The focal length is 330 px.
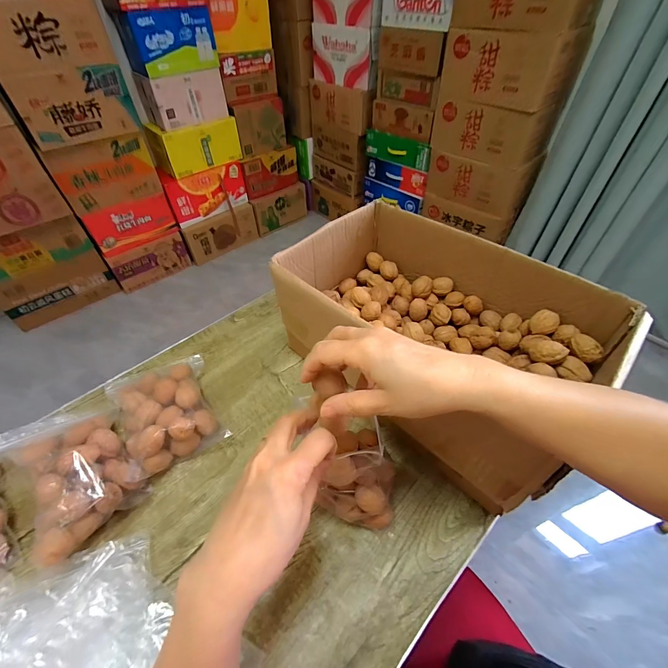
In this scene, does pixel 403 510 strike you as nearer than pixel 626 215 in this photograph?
Yes

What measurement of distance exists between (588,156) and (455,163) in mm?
456

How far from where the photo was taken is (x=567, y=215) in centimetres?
128.7

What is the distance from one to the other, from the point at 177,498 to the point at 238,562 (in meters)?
0.25

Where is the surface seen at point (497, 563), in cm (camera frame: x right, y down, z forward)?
(46.6, 65.6, 93.9)

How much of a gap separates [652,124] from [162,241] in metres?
1.94

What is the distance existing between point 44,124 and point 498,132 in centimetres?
163.4

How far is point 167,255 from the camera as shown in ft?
5.59

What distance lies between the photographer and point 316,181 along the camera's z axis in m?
2.00

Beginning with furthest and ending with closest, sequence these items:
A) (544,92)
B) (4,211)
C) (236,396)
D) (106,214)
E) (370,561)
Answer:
(106,214)
(4,211)
(544,92)
(236,396)
(370,561)

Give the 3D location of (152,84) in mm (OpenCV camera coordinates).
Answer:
(-739, -1016, 1341)

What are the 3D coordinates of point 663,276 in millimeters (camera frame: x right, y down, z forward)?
(1251, -219, 1251)

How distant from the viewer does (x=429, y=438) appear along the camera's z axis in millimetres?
377

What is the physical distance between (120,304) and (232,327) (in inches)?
50.51

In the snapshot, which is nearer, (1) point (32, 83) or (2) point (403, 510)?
(2) point (403, 510)

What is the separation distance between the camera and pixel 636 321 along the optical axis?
1.188ft

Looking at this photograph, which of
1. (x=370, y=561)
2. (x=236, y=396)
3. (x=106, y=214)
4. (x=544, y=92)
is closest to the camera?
(x=370, y=561)

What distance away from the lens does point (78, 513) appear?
14.37 inches

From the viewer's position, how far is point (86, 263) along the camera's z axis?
1.51 m

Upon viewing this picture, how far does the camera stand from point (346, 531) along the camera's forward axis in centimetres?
39.3

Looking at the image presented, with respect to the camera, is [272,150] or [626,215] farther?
[272,150]

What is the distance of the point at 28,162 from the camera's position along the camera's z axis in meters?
1.20

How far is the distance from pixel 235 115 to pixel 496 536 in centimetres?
202.1
